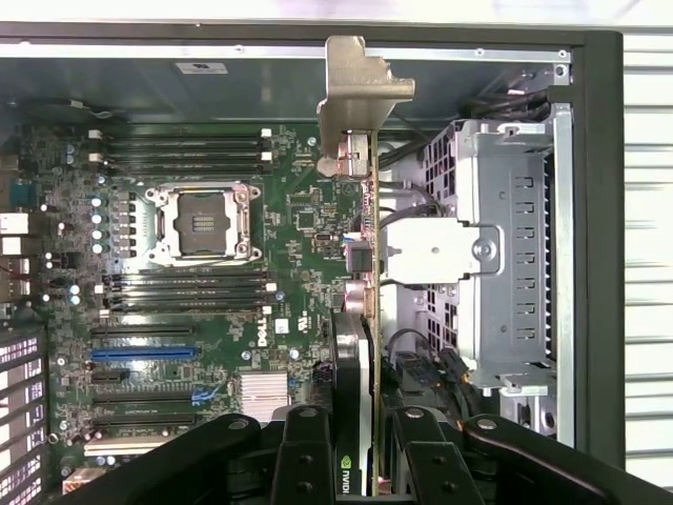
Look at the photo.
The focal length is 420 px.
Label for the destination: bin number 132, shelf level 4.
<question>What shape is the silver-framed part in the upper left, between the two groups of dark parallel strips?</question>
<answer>Square</answer>
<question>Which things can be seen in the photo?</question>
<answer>A green motherboard with a CPU socket and memory slots, a graphics card, a grey metal cage, cables and a black gripper are in view.</answer>
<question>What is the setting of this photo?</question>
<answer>Inside an open computer case</answer>
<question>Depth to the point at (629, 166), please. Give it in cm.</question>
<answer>39.6 cm</answer>
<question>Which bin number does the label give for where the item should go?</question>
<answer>The label gives bin number 132.</answer>
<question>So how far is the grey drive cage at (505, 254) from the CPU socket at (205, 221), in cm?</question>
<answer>25.4 cm</answer>
